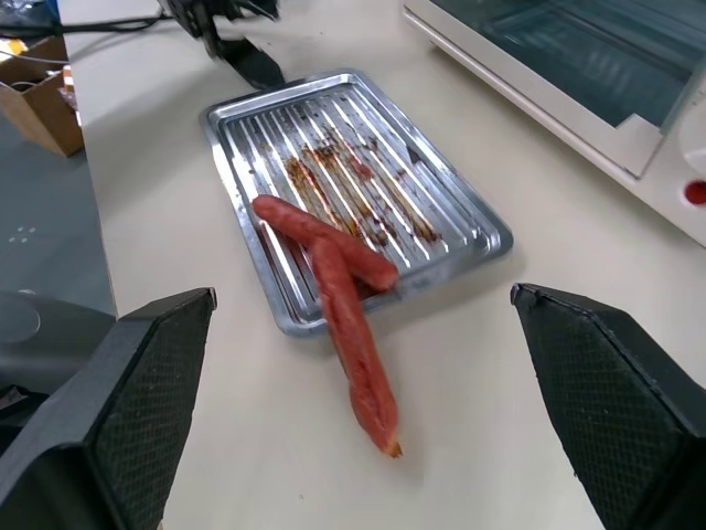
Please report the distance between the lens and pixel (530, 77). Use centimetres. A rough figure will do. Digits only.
29

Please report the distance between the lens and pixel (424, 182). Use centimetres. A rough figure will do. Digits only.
29

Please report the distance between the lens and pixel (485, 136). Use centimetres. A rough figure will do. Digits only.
33

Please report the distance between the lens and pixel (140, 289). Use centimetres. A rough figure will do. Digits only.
26

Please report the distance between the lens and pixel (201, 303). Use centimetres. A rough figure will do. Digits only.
9

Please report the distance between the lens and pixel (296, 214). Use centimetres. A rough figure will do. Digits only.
25

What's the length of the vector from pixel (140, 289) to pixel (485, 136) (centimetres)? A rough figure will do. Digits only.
26

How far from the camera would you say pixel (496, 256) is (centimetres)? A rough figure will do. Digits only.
25

